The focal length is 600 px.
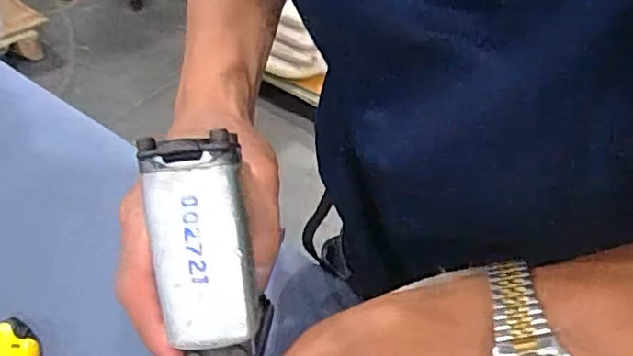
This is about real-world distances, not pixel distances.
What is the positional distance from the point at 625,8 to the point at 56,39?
216.3 cm

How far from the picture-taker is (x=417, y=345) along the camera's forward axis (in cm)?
24.0

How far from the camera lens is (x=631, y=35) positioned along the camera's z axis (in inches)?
7.10

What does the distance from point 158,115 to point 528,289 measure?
2.079 metres

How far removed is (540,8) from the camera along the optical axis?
0.632 ft

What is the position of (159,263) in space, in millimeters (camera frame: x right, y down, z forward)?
(-67, 37, 255)

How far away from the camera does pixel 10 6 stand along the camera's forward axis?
1941 mm

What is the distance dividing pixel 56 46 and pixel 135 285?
2.011 meters

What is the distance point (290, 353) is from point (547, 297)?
0.111 m

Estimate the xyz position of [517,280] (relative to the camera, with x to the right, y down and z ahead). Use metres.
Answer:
(0.080, 0.041, 0.237)

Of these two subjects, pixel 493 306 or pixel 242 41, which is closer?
pixel 493 306

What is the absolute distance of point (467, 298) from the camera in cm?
24.3

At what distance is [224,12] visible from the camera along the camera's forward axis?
0.364 m

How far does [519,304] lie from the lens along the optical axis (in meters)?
0.231

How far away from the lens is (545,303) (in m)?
0.231

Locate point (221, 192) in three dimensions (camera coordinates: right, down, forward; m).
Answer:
(-0.039, 0.007, 0.252)

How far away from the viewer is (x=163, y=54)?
2.352 metres

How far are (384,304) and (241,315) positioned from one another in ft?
0.206

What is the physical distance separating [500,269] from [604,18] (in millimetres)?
104
